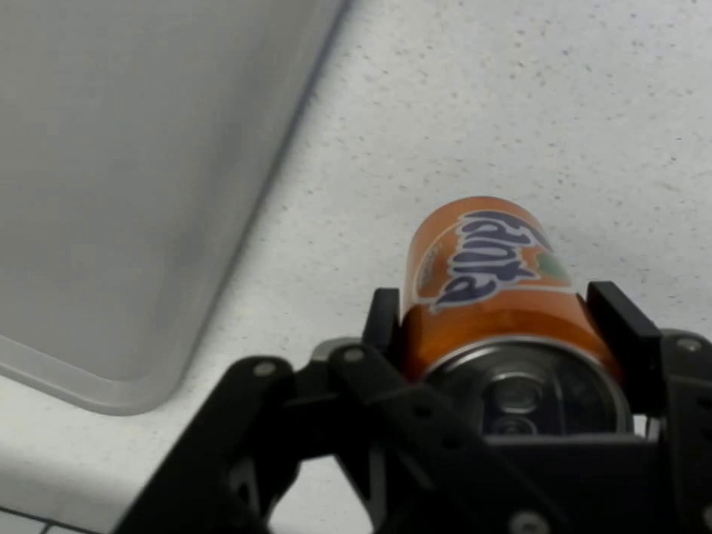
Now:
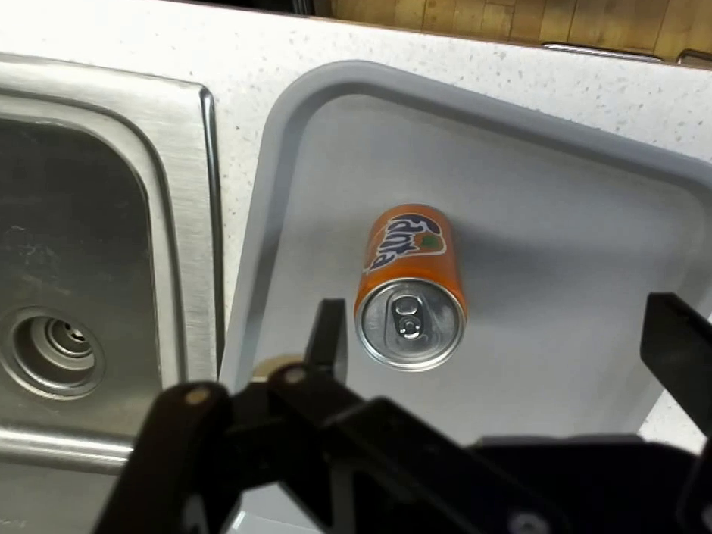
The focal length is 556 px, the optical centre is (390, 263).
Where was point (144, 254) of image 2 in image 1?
out of view
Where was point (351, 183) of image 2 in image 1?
out of view
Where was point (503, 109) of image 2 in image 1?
out of view
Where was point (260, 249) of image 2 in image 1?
out of view
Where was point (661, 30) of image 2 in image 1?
out of view
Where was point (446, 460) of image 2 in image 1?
on the gripper
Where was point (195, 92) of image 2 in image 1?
out of view
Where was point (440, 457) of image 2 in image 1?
on the gripper
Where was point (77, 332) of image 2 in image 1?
out of view
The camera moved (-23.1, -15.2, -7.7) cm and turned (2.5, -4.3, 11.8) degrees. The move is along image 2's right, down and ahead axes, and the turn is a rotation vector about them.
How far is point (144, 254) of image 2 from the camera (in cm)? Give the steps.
Same point in image 1: out of view, so can't triangulate
Estimated depth ≈ 38.2 cm
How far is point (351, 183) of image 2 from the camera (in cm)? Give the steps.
Same point in image 1: out of view, so can't triangulate
Estimated depth ≈ 34.4 cm
